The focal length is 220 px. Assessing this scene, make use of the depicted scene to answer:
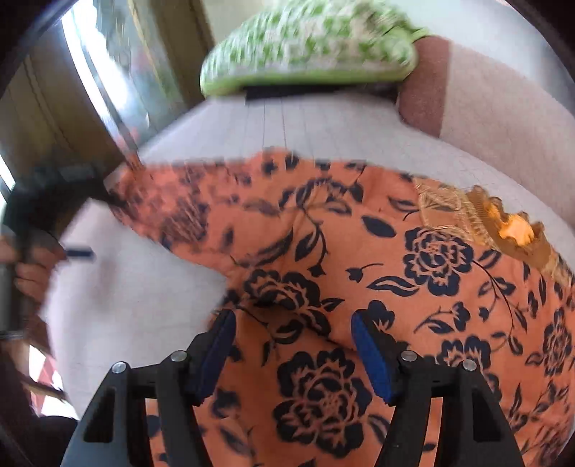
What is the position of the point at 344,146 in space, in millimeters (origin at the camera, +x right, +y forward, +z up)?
(73, 271, 144)

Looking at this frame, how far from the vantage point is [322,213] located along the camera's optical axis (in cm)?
18.6

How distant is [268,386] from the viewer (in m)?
0.125

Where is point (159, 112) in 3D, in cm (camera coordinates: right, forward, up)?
(-52.6, 63.5, 55.9)

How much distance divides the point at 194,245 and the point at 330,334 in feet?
0.498

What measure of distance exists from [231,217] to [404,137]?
28.0 centimetres

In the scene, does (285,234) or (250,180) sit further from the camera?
(250,180)

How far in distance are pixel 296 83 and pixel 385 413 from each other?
503mm

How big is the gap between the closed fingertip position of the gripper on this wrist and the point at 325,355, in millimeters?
38

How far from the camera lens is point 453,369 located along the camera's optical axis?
0.203 feet

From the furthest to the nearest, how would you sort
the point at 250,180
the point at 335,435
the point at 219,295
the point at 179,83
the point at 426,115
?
the point at 179,83 → the point at 426,115 → the point at 250,180 → the point at 219,295 → the point at 335,435

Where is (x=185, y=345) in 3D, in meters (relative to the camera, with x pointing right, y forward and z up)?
(-0.086, 0.154, -0.075)

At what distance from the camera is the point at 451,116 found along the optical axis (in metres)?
0.262

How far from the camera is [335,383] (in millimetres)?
121

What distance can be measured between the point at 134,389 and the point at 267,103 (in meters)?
0.513

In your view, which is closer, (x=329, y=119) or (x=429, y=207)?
(x=429, y=207)

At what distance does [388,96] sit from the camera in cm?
35.5

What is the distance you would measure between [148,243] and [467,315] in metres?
0.329

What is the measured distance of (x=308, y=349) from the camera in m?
0.138

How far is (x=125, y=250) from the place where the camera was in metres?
0.232

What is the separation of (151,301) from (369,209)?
0.223 meters

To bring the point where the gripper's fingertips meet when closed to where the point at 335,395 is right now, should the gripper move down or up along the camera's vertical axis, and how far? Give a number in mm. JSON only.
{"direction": "down", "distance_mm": 54}

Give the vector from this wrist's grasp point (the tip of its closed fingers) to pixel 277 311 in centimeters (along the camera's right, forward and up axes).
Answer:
(-1.1, 2.6, -0.6)

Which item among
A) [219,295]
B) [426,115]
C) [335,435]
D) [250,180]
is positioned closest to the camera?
[335,435]

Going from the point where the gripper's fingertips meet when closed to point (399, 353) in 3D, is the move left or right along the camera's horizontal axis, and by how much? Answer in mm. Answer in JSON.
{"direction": "right", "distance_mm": 42}

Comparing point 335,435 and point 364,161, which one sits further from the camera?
point 364,161

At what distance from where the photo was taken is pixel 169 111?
0.665 m
